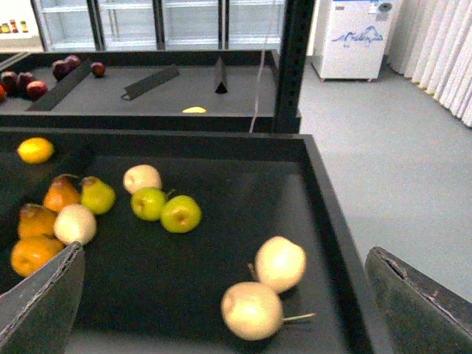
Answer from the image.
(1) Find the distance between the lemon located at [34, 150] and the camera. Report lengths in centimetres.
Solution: About 90.4 cm
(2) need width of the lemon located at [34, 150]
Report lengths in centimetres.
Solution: About 9.2 cm
